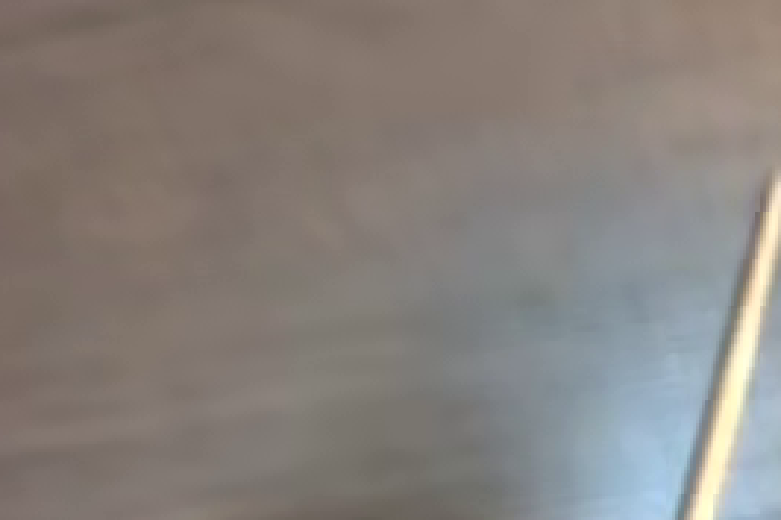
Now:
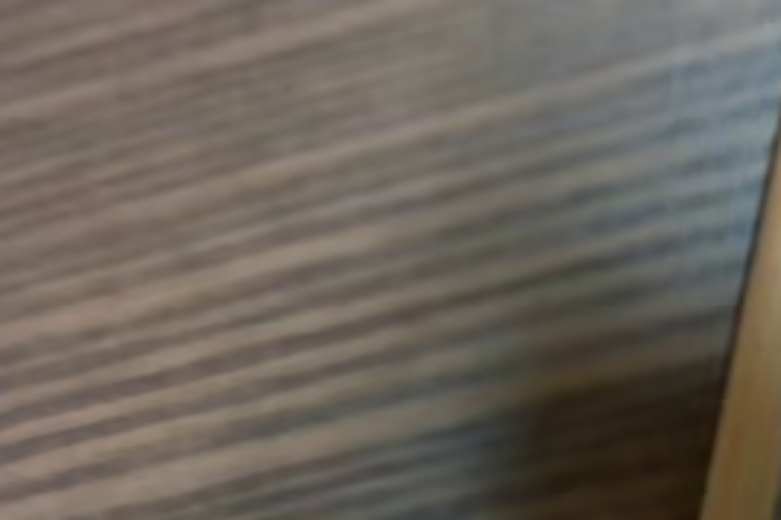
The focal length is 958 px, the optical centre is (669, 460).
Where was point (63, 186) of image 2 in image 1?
[349, 416]
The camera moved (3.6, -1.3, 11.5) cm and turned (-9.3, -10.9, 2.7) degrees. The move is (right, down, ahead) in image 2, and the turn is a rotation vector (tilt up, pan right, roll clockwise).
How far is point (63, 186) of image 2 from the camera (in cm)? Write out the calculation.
Same point in image 1: (349, 416)
Lens distortion: too large to triangulate
Depth ≈ 10.5 cm
